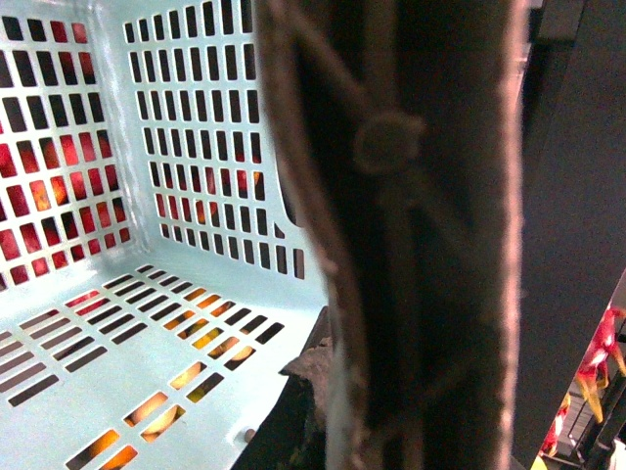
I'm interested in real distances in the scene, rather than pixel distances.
The distance of point (229, 212) from point (189, 132) is about 6.5 centimetres.
distance from point (72, 89) to point (272, 319) is roughly 21.5 centimetres
The actual distance between point (128, 109) and point (213, 141) is close to 8.0 centimetres.
Point (39, 300) has a depth from the camera of 28.5 centimetres.
The camera is separated from point (213, 141) by 27.8 centimetres.
